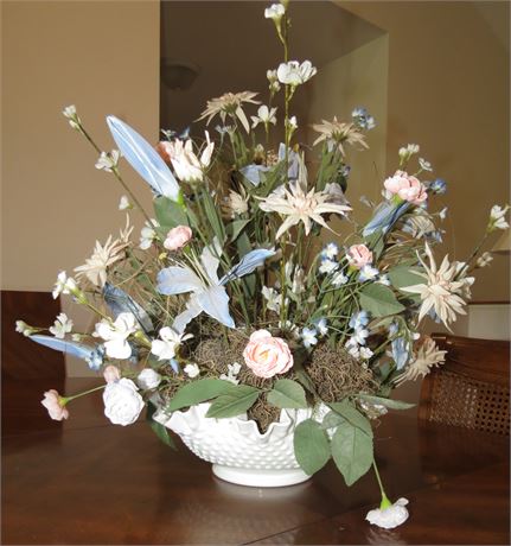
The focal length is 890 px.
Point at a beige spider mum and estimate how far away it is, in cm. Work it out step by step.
Position in the image: (229, 107)
Endpoints: (200, 114), (259, 102)
Apparent size = √((259 − 200)² + (114 − 102)²) = 60 px
Actual size ≈ 8.1 cm
Depth = focal length × actual size ÷ apparent size = 890 × 8.1 ÷ 60 = 120.2 cm
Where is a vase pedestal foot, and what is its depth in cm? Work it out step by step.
Position in the image: (260, 476)
Endpoints: (214, 473), (308, 478)
Apparent size = √((308 − 214)² + (478 − 473)²) = 94 px
Actual size ≈ 12.2 cm
Depth = focal length × actual size ÷ apparent size = 890 × 12.2 ÷ 94 = 115.5 cm
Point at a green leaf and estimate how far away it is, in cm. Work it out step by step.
Position in the image: (198, 393)
Endpoints: (166, 407), (228, 381)
Apparent size = √((228 − 166)² + (407 − 381)²) = 67 px
Actual size ≈ 7.8 cm
Depth = focal length × actual size ÷ apparent size = 890 × 7.8 ÷ 67 = 103.6 cm
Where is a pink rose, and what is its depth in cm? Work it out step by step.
Position in the image: (267, 354)
Endpoints: (248, 342), (288, 368)
Apparent size = √((288 − 248)² + (368 − 342)²) = 48 px
Actual size ≈ 5.4 cm
Depth = focal length × actual size ÷ apparent size = 890 × 5.4 ÷ 48 = 100.1 cm
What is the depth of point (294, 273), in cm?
117.2
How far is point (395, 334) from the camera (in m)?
1.148
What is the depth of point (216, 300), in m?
1.041
